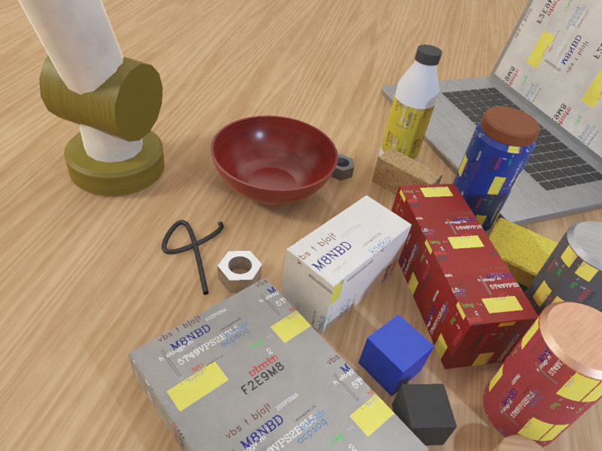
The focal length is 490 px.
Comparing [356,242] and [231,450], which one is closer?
[231,450]

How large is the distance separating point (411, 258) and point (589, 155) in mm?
412

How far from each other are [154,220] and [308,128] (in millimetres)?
228

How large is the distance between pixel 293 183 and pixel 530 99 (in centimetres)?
47.1

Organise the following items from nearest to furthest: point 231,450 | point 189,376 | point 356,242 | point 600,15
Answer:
1. point 231,450
2. point 189,376
3. point 356,242
4. point 600,15

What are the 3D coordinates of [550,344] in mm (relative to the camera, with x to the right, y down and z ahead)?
(176, 84, 345)

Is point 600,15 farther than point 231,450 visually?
Yes

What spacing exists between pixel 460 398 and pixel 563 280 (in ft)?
0.458

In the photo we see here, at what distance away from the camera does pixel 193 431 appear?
36.1 cm

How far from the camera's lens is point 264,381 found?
39.5 cm

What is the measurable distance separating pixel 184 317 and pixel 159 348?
0.211 ft

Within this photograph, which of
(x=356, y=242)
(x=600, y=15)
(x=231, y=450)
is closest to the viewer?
(x=231, y=450)

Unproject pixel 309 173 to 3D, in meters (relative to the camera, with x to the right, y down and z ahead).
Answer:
(0.011, -0.068, 0.633)

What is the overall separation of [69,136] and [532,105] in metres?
0.723

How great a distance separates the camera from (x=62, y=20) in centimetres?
42.8

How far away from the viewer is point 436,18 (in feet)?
3.674

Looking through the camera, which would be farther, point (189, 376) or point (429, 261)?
point (429, 261)

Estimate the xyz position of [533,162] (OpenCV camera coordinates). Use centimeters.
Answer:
(33.6, -9.1, 70.7)

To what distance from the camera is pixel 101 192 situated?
22.38 inches

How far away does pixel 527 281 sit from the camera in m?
0.532

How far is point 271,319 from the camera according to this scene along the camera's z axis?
439mm

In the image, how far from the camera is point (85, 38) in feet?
1.476

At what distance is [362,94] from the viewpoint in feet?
2.704
